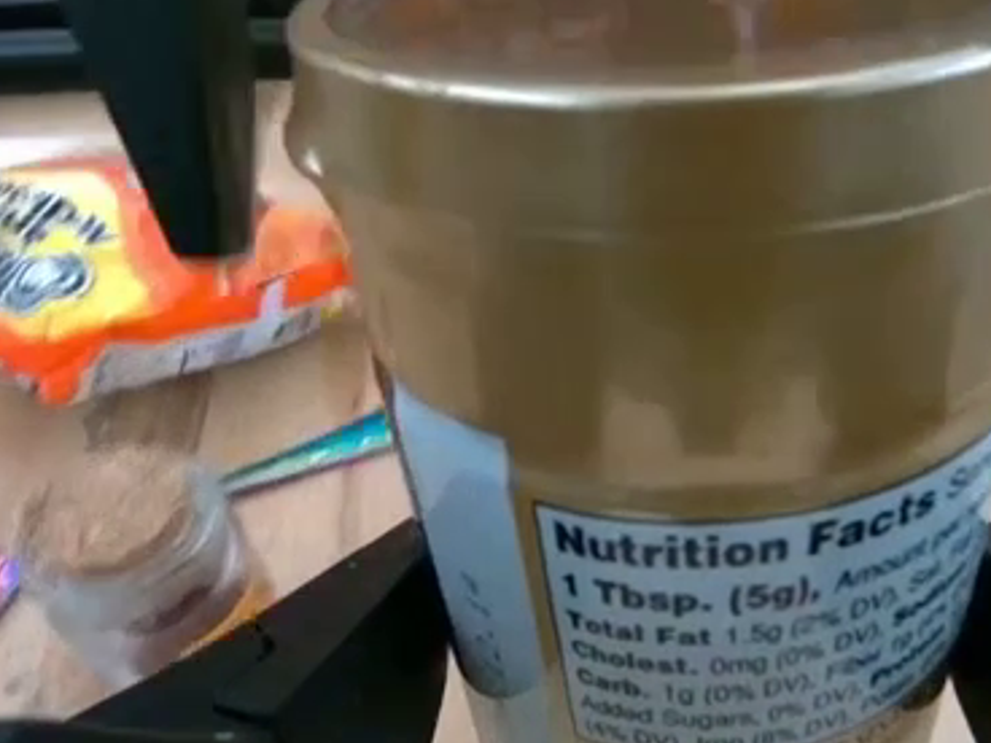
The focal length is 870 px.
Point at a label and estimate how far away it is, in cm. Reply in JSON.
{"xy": [736, 652], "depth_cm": 6.7}
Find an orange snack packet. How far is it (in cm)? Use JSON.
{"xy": [17, 267], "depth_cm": 22.0}
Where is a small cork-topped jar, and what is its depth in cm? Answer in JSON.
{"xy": [144, 566], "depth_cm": 16.5}
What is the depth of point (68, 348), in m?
0.21
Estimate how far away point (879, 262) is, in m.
0.05
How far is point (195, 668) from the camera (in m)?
0.07
